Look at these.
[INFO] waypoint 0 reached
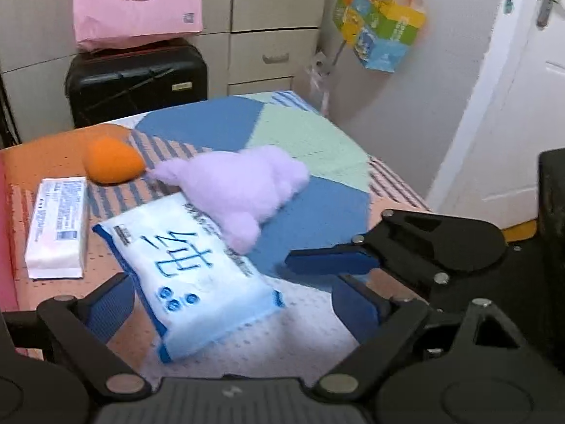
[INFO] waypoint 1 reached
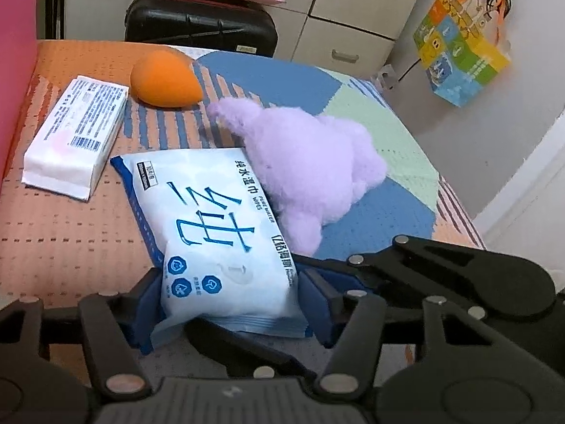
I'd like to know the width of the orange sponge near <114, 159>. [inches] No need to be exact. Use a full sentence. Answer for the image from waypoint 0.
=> The real width of the orange sponge near <114, 159> is roughly 2in.
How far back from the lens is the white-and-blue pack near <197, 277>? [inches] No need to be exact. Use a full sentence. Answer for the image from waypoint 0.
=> Seen from the camera, the white-and-blue pack near <197, 277> lies at a depth of 9in.
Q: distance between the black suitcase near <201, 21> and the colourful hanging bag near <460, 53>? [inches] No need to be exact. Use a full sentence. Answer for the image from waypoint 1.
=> The distance separating the black suitcase near <201, 21> and the colourful hanging bag near <460, 53> is roughly 23in.
